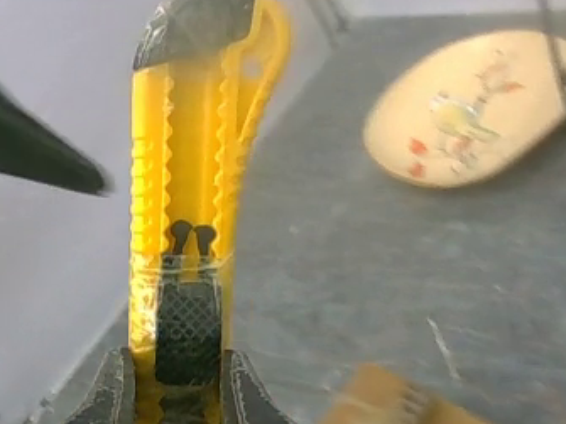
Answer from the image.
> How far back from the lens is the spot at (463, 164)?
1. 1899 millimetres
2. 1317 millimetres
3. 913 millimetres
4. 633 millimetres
4
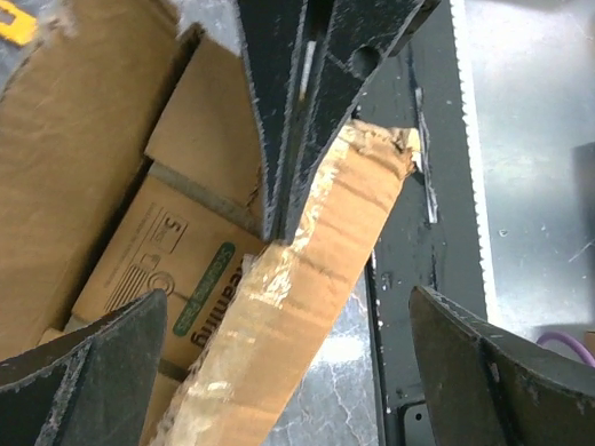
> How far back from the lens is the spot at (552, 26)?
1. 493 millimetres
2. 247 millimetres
1
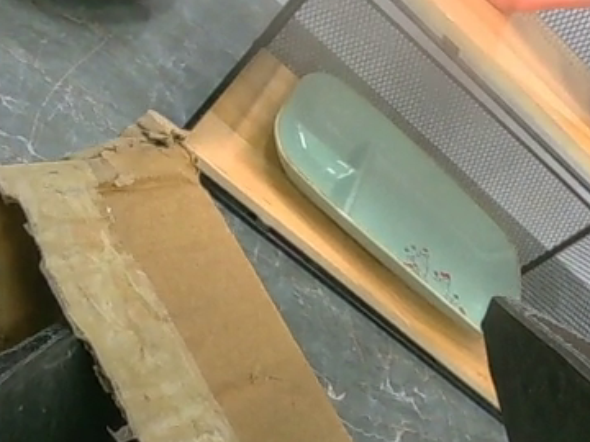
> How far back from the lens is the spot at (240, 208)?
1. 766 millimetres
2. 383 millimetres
2
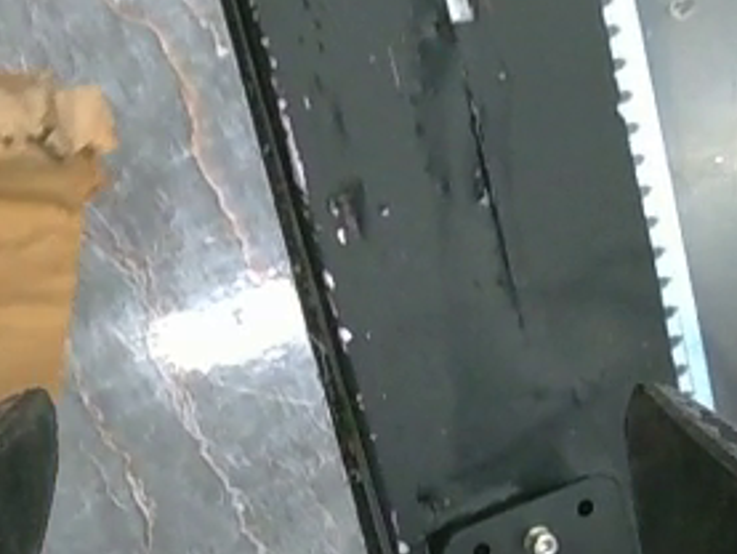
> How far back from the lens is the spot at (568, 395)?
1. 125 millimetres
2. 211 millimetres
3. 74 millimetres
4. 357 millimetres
4
